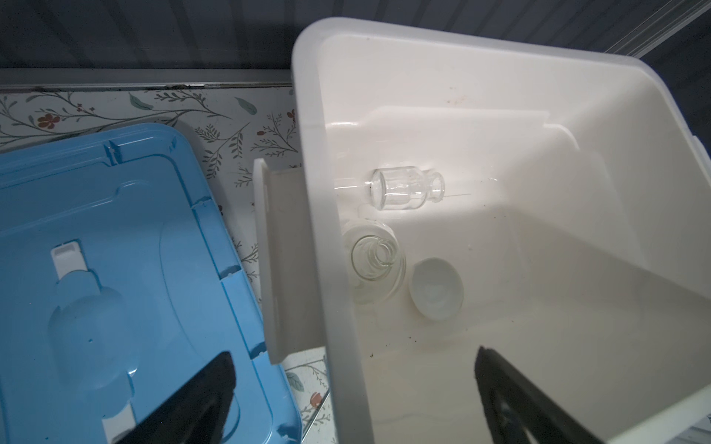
Where's the blue lid relative to the claw, left or right?
A: right B: left
B: left
how much left or right till im lined up with the small white dish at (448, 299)
A: 11.2 cm to the left B: 11.2 cm to the right
B: 11.2 cm to the right
Estimate the camera's range to the blue lid.
A: 21.0 cm B: 13.5 cm
A: 21.0 cm
How far to go forward till I'm level with the small white dish?
A: 9.2 cm B: 16.4 cm C: 29.1 cm
B: 16.4 cm
